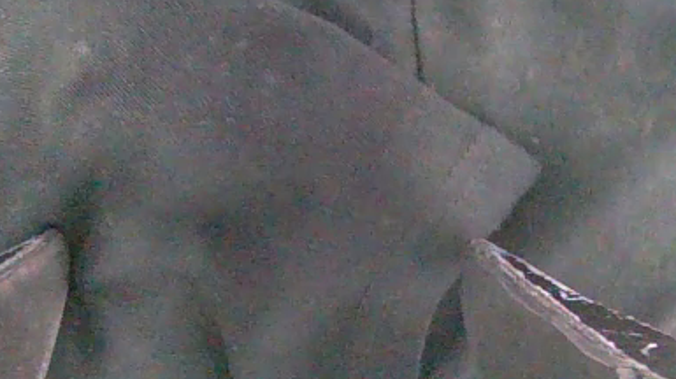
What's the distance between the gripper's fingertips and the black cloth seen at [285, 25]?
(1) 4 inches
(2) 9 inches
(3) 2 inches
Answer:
3
